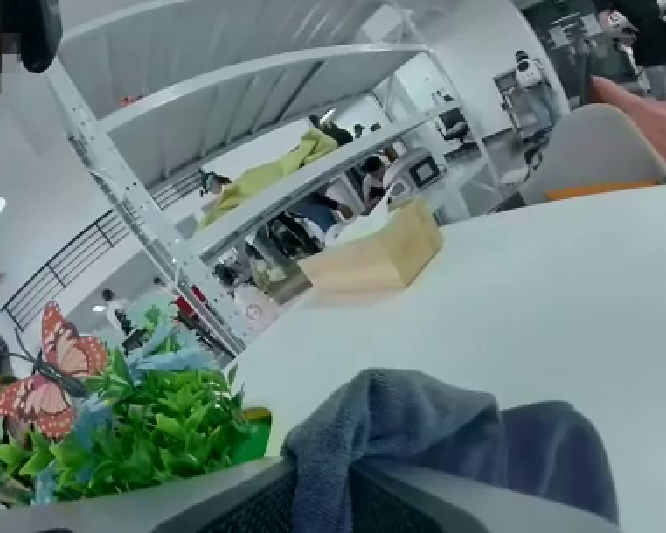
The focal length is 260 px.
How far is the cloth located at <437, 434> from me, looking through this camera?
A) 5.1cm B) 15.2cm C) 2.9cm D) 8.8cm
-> D
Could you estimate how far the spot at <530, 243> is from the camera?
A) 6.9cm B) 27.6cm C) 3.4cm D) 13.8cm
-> B
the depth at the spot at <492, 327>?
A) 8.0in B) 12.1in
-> A
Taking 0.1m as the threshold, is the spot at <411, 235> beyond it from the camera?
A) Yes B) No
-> A
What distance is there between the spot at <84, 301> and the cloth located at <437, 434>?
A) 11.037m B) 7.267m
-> B
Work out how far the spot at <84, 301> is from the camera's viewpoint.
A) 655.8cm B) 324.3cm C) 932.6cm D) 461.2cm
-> D
